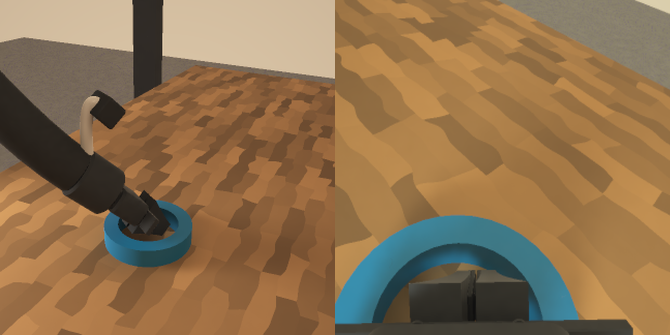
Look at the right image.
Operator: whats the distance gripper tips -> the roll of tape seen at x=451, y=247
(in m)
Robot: 0.024 m.
